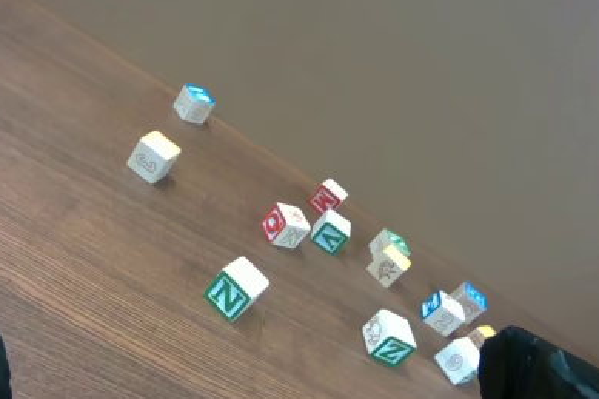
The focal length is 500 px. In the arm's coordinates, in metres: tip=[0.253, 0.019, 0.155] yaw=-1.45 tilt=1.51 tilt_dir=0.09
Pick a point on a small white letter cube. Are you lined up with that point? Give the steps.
Small white letter cube: pixel (154, 153)
Going straight down, the gripper lands: below the picture
Offset right in the picture ≈ -0.009 m
Offset up in the picture ≈ 0.307 m
Picture right, in the arm's axes = (cos(yaw), sin(yaw)) = (cos(-1.45), sin(-1.45)) = (0.121, -0.993)
Picture up, in the arm's axes = (-sin(yaw), cos(yaw)) = (0.993, 0.121)
Move = offset right × picture right + offset up × picture up = -0.009 × (0.121, -0.993) + 0.307 × (0.993, 0.121) = (0.304, 0.046) m
Goal = tip + move = (0.253, 0.019) + (0.304, 0.046) = (0.557, 0.065) m
Distance to move = √(0.304² + 0.046²) = 0.307 m
Lined up (within 0.02 m)? 0.307 ≥ 0.02, so no
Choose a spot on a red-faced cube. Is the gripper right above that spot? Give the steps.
Red-faced cube: pixel (285, 222)
Going straight down, the gripper lands: below the picture
Offset right in the picture ≈ 0.124 m
Offset up in the picture ≈ 0.309 m
Picture right, in the arm's axes = (cos(yaw), sin(yaw)) = (cos(-1.45), sin(-1.45)) = (0.121, -0.993)
Picture up, in the arm's axes = (-sin(yaw), cos(yaw)) = (0.993, 0.121)
Move = offset right × picture right + offset up × picture up = 0.124 × (0.121, -0.993) + 0.309 × (0.993, 0.121) = (0.322, -0.086) m
Goal = tip + move = (0.253, 0.019) + (0.322, -0.086) = (0.575, -0.067) m
Distance to move = √(0.322² + (-0.086)²) = 0.333 m
Lined up (within 0.02 m)? 0.333 ≥ 0.02, so no
